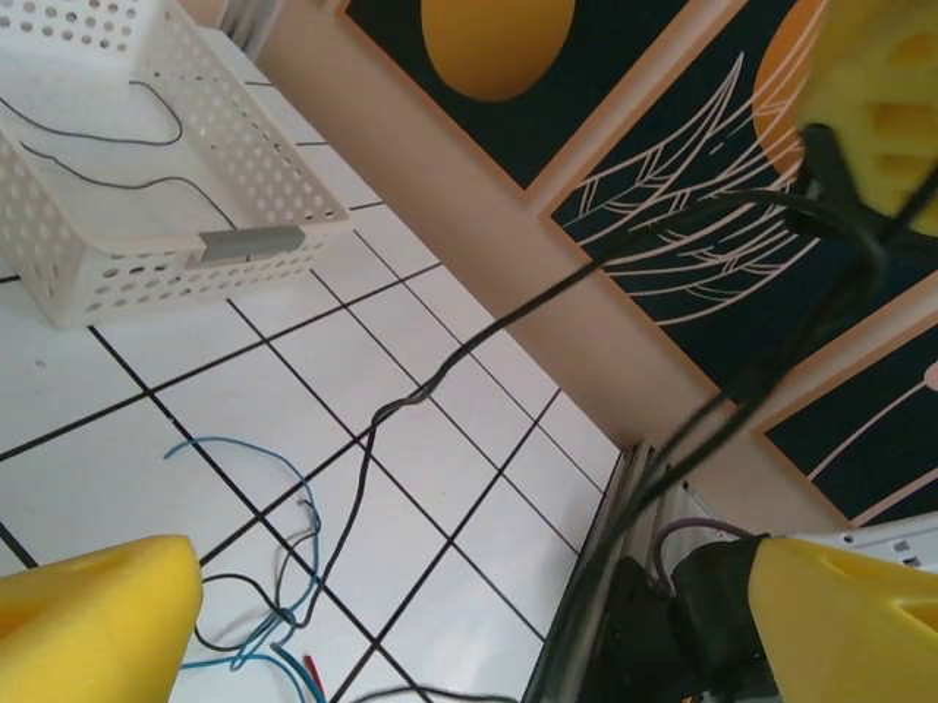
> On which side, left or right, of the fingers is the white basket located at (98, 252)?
left
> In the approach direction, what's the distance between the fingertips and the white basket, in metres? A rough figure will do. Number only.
0.21
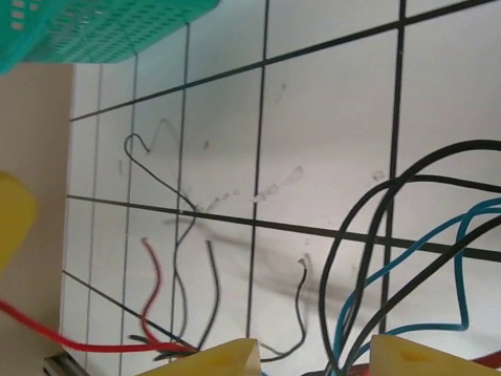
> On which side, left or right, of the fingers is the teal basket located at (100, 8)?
left
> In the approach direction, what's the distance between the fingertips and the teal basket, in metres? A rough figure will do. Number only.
0.22
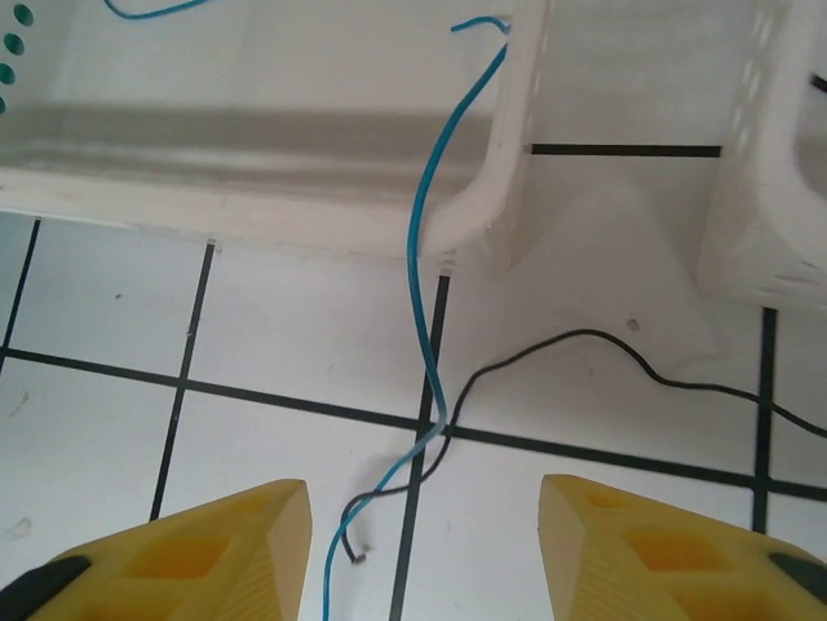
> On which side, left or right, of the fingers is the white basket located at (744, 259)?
right
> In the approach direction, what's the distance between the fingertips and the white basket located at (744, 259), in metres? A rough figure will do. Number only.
0.05
